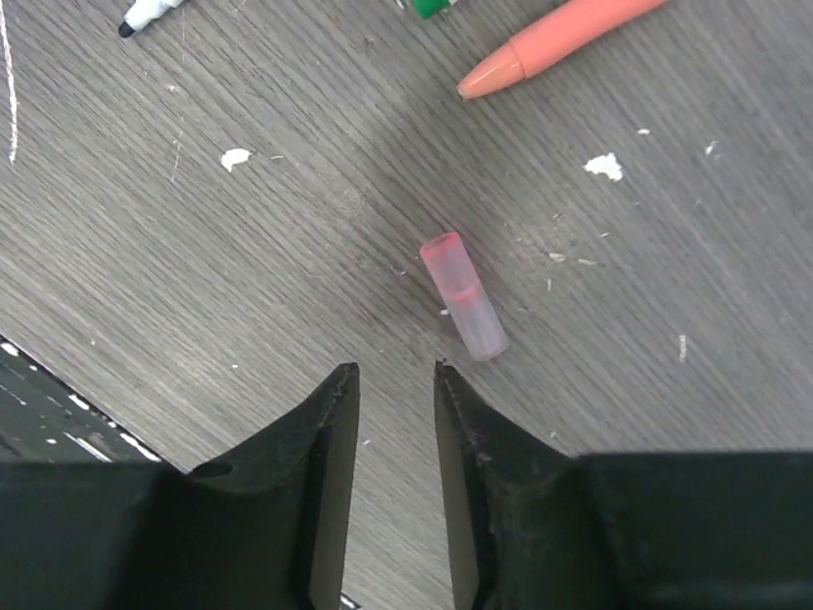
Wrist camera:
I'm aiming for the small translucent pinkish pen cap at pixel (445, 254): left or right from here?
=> It's right for the small translucent pinkish pen cap at pixel (445, 254).
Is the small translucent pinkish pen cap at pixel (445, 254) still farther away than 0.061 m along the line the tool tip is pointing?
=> no
